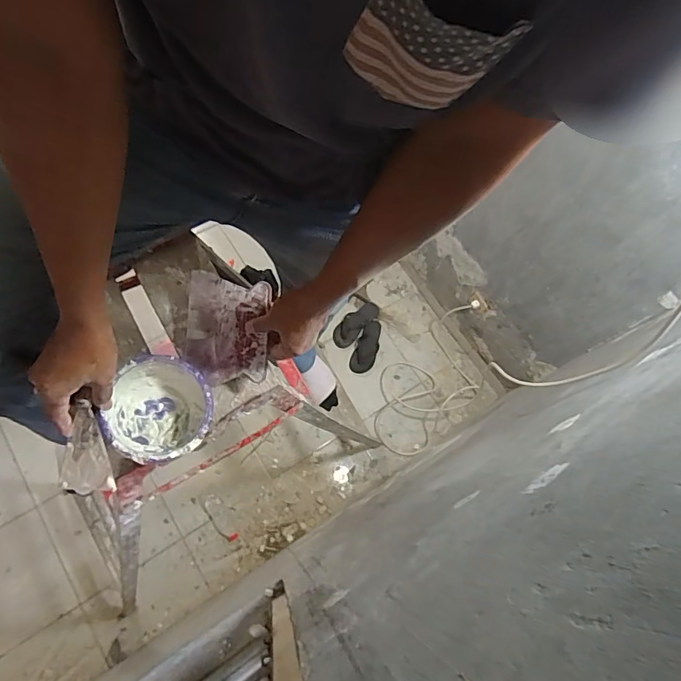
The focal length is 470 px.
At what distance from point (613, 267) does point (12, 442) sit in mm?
2233

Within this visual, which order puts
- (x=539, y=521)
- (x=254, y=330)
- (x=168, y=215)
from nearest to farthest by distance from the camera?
(x=539, y=521) < (x=168, y=215) < (x=254, y=330)

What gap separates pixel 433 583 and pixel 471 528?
4.22 inches

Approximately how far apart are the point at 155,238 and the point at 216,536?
1.62m

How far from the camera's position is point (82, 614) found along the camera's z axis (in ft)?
5.57

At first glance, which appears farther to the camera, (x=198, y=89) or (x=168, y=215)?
(x=168, y=215)

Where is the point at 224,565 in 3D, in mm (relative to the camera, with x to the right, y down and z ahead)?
(-450, 869, 1808)

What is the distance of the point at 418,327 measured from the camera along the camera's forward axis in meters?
2.28

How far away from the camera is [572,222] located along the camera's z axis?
4.439 ft

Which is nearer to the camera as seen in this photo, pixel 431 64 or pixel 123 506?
pixel 431 64

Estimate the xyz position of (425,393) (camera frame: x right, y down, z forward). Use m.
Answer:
(0.391, 0.246, 2.163)

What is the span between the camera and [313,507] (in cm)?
192.5

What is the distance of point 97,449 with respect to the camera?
1.707ft

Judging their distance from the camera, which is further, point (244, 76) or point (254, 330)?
point (254, 330)

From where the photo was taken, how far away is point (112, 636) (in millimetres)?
1695

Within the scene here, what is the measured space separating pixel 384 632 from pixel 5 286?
1.512 ft

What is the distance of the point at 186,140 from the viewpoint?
16.93 inches

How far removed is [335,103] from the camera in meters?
0.34

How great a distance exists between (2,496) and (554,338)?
85.21 inches

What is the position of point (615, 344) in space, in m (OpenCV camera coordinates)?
(0.822, 0.013, 1.399)

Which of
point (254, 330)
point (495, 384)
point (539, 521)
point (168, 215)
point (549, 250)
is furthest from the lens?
point (495, 384)

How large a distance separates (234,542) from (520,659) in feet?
5.89

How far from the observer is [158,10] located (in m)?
0.32
